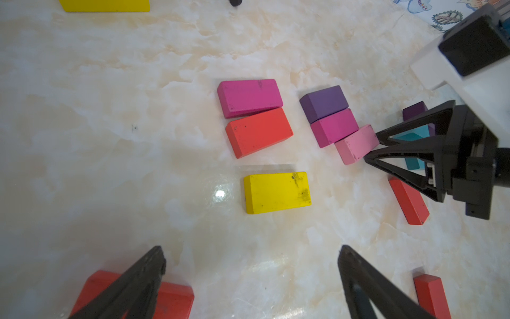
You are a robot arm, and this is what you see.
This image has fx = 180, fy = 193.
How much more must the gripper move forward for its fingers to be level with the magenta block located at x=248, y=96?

11.0 centimeters

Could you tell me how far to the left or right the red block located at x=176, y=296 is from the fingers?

4.7 centimeters to the left

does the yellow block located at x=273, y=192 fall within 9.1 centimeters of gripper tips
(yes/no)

yes

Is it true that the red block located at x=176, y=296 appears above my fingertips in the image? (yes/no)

no

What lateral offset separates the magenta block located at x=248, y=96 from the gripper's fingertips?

0.4 centimeters to the left

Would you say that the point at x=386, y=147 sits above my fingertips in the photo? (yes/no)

yes

